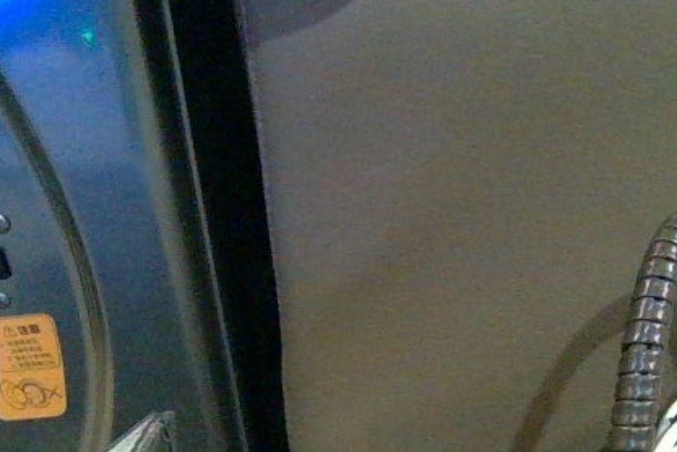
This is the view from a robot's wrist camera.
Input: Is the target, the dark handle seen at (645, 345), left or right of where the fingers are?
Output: Right.
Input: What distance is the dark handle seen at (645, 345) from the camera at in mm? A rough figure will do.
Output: 172mm.
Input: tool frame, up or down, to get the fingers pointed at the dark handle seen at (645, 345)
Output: Down.
